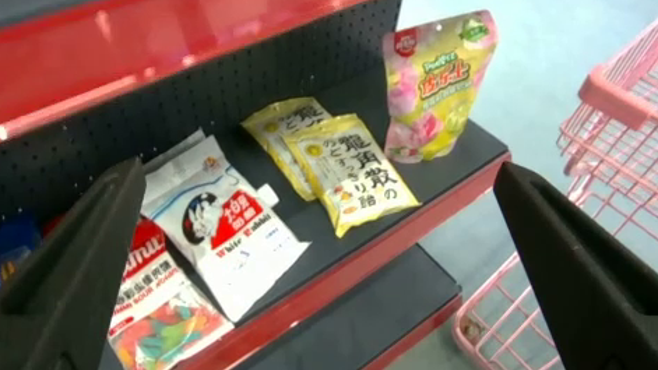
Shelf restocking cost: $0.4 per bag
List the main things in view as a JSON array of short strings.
["shelf", "yellow bags with black writing", "white candy bag with a rabbit picture", "bag of colorful gummy candy", "yellow and pink pouch", "pink wire basket or cart", "black gripper fingers"]
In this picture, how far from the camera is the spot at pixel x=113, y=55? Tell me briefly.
Estimated at 202 mm.
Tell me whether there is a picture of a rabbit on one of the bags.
Yes, on a white bag.
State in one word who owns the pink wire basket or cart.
Unknown
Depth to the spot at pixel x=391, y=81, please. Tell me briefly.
Roughly 613 mm.
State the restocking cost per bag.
$0.4 per bag
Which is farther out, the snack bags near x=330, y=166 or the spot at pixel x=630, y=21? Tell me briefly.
The spot at pixel x=630, y=21, by depth.
